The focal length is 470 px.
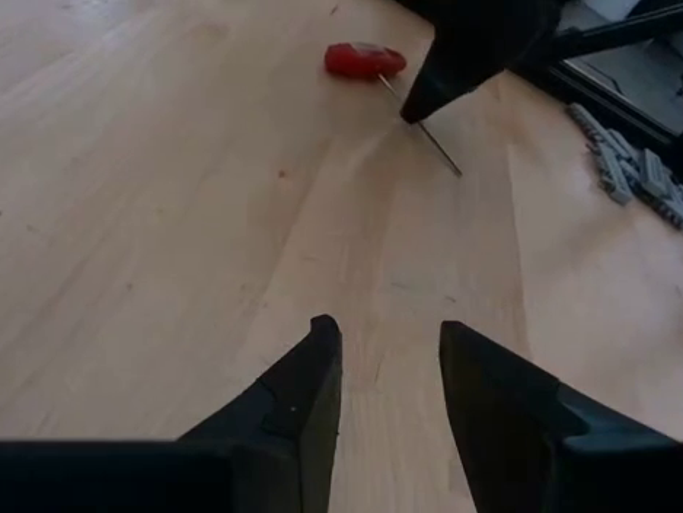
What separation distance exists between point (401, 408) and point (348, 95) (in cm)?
21.5

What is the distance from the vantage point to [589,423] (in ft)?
0.200

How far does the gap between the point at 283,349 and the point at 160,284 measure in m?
0.049

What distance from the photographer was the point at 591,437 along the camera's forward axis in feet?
0.187

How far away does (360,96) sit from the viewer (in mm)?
322

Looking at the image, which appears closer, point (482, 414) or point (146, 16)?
point (482, 414)

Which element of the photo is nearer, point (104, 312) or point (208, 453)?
point (208, 453)

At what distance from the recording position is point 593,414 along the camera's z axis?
63 millimetres

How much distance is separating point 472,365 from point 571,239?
0.918ft

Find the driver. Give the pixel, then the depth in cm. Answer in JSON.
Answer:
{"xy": [367, 59], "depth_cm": 33.1}

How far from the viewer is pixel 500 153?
362mm

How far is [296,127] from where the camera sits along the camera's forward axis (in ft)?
0.869

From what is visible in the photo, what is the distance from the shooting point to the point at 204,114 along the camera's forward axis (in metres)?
0.238

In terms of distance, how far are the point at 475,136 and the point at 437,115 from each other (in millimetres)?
34

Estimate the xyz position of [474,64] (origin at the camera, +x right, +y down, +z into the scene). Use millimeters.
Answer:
(79, -114, 279)

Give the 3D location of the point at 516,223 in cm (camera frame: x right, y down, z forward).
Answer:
(11.4, -2.1, 30.6)

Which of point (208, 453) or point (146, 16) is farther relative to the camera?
point (146, 16)

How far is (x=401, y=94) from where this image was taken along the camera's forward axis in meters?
0.351
